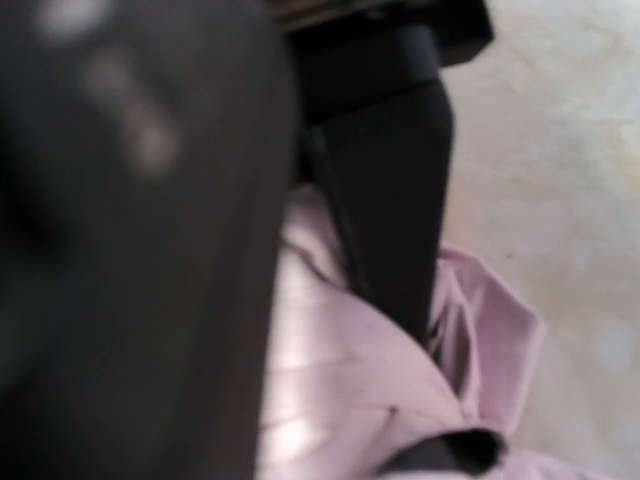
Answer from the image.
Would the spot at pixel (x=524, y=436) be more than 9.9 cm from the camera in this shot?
yes
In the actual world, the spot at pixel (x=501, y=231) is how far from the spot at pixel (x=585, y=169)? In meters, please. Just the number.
0.049
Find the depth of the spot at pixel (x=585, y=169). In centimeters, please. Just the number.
18.7
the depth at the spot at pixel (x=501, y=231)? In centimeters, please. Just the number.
17.6
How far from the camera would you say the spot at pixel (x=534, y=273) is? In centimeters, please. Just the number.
16.3
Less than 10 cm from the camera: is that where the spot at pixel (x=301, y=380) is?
yes
